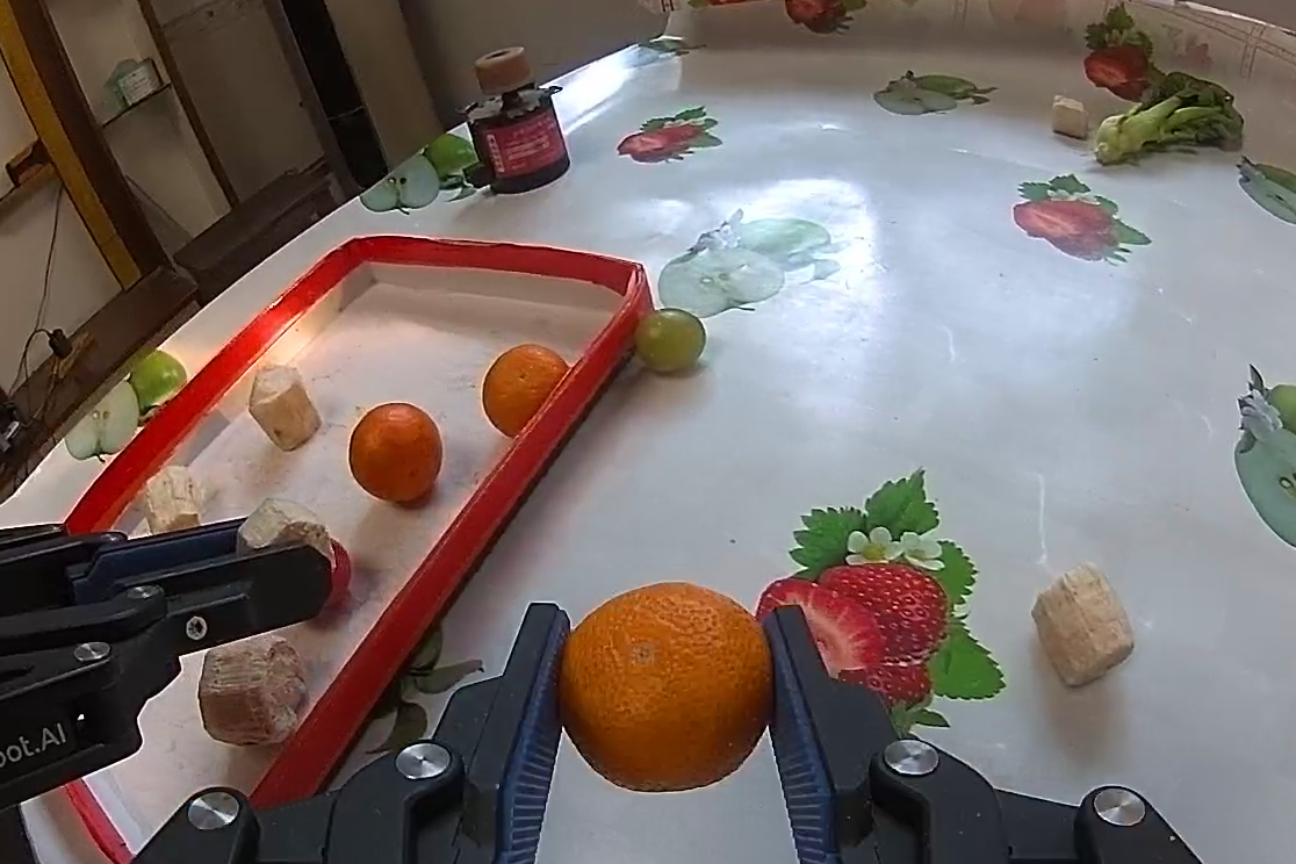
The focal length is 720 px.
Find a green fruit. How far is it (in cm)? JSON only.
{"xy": [670, 340], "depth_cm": 27.7}
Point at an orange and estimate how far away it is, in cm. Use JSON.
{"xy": [663, 682], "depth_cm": 9.7}
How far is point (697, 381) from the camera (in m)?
0.281
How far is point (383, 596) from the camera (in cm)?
23.3
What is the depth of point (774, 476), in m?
0.241
